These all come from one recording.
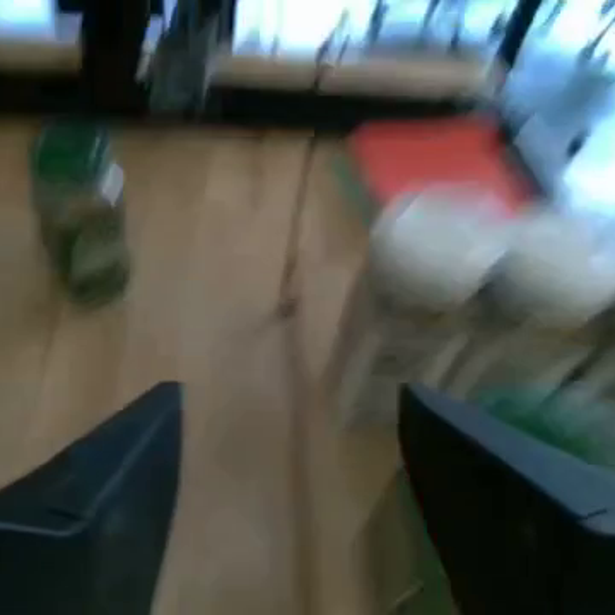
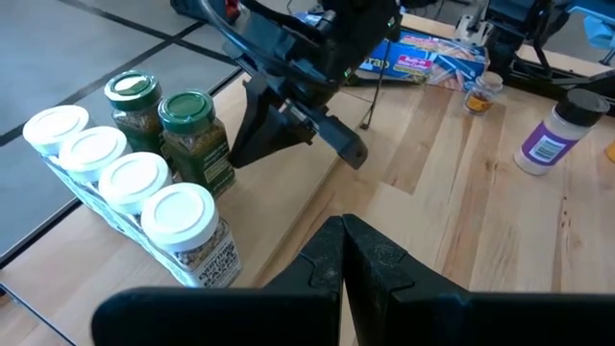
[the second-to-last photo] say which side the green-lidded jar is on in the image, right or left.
left

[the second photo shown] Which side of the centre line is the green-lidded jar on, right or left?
left

